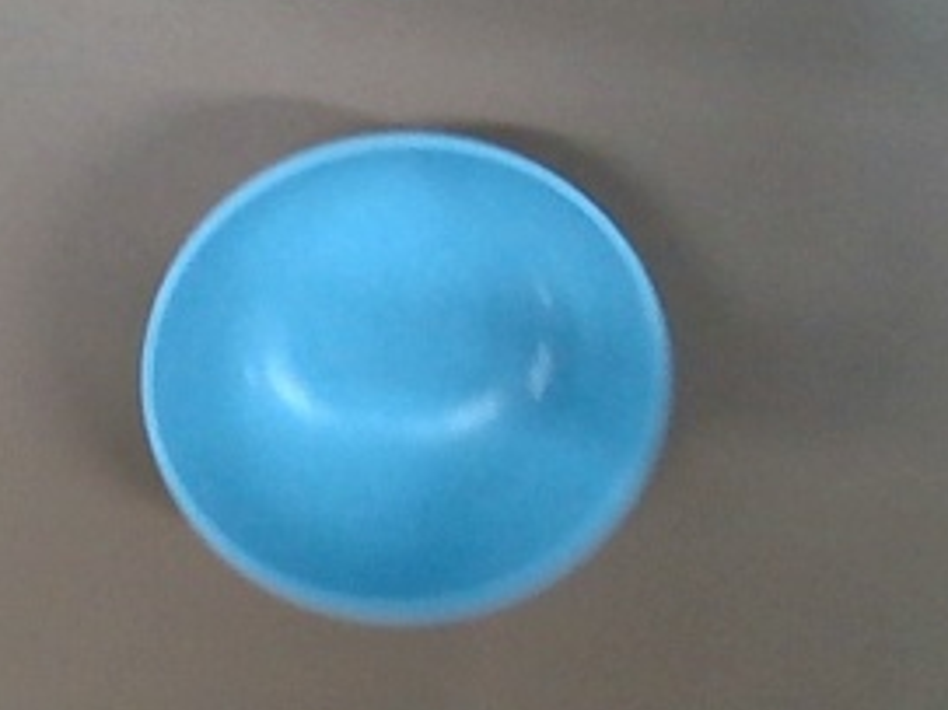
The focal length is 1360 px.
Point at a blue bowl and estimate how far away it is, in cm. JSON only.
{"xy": [404, 344], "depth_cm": 39.6}
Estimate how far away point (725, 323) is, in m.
0.399
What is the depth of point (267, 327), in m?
0.388
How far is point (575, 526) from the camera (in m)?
0.371
